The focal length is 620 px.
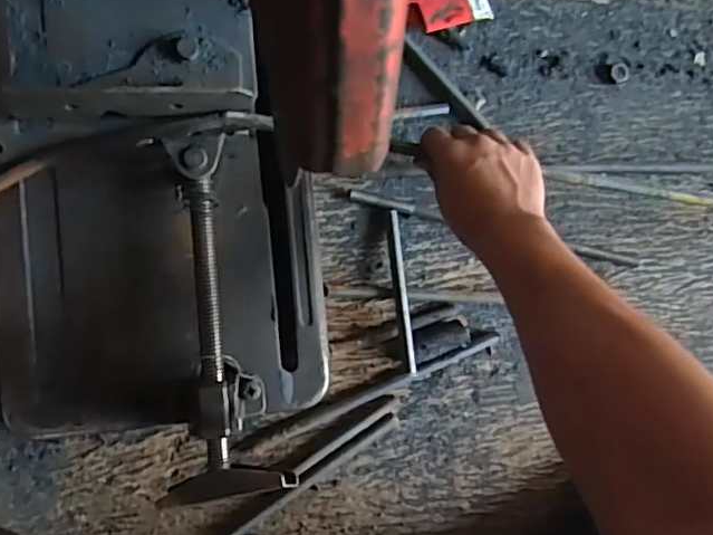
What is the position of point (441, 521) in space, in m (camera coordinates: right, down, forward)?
(0.080, 0.239, 0.589)

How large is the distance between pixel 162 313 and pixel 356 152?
366 mm

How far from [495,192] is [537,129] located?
21.6 cm

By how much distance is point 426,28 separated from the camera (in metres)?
0.593

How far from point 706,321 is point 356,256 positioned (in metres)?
0.367

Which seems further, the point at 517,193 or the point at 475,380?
the point at 475,380

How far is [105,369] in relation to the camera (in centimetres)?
48.1

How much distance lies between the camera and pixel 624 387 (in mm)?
299

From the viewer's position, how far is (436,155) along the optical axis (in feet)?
1.598

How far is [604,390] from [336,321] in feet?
1.018

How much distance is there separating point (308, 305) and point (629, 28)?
44.4cm

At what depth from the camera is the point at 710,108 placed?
654 mm

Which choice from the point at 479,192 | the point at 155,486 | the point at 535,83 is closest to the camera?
the point at 479,192

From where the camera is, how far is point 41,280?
0.478m

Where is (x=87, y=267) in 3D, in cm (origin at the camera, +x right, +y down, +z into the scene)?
(-21.1, 0.0, 48.3)

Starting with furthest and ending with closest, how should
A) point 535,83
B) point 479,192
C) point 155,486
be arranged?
point 535,83 → point 155,486 → point 479,192

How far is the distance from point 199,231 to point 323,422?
217mm

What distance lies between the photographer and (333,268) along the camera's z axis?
0.584 meters

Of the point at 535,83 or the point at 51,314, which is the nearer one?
the point at 51,314

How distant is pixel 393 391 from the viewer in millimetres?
580

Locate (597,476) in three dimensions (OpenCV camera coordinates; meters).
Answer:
(0.114, 0.099, 0.297)

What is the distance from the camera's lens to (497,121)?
0.615 metres

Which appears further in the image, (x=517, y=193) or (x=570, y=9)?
(x=570, y=9)
